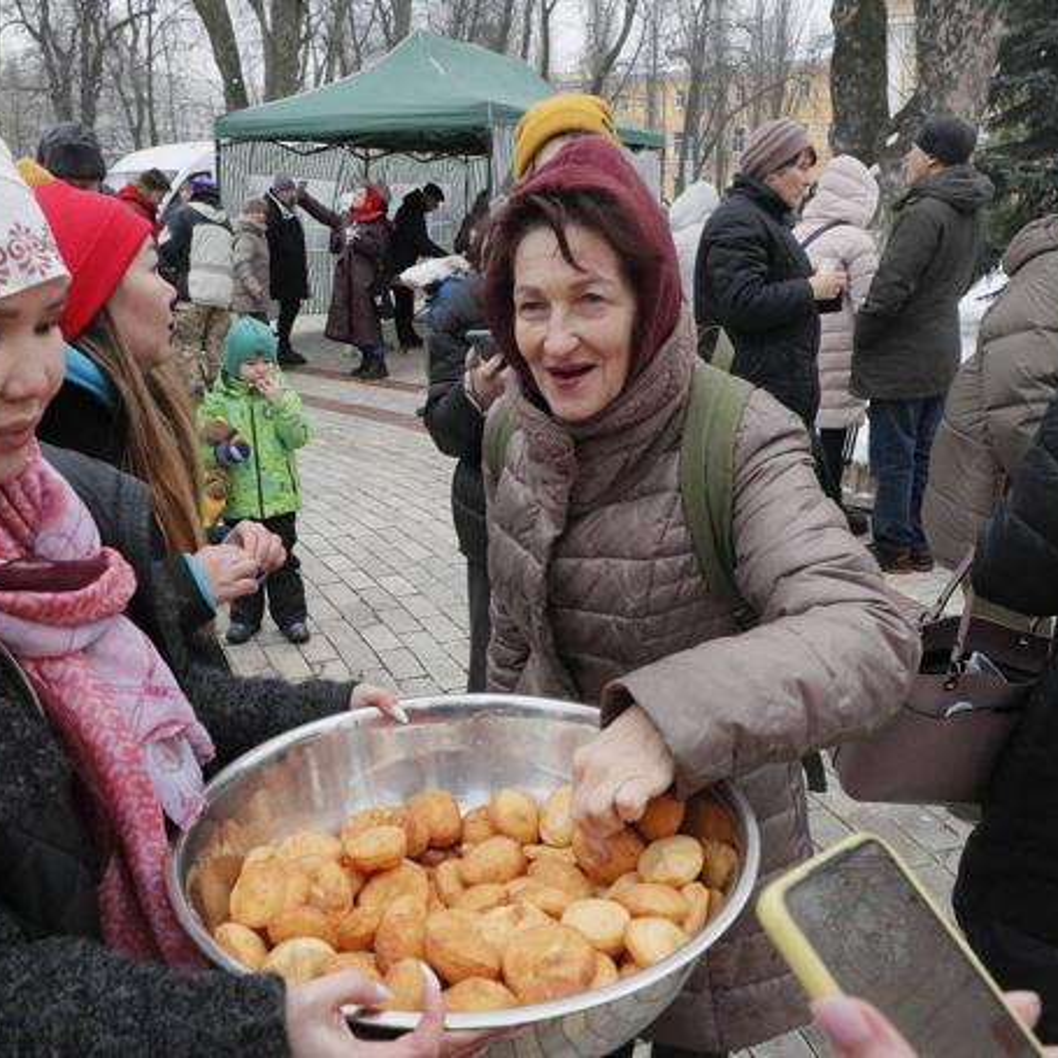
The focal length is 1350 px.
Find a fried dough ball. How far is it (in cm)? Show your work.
Location: (547, 963)
Edge pixels: (503, 968), (594, 956)
Size in pixels = sqrt((594 - 503)**2 + (968 - 956)**2) = 92 px
Actual size ~ 7.3 cm
Depth = focal length * actual size / size in pixels = 1350 * 7.3 / 92 = 107.1 cm
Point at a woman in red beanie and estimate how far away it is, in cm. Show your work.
Location: (138, 401)
Edge pixels: (59, 182), (222, 661)
Size in pixels = sqrt((222 - 59)**2 + (661 - 182)**2) = 506 px
Actual size ~ 64.2 cm
Depth = focal length * actual size / size in pixels = 1350 * 64.2 / 506 = 171.3 cm
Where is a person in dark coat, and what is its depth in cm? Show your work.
Location: (466, 435)
Edge pixels: (475, 691), (480, 217)
Size in pixels = sqrt((480 - 475)**2 + (691 - 217)**2) = 474 px
Actual size ~ 86.3 cm
Depth = focal length * actual size / size in pixels = 1350 * 86.3 / 474 = 245.8 cm
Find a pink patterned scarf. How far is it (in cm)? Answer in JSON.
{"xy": [47, 640], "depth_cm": 109.6}
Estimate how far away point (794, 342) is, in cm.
346.1
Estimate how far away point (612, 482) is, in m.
1.41
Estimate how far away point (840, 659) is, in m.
1.12
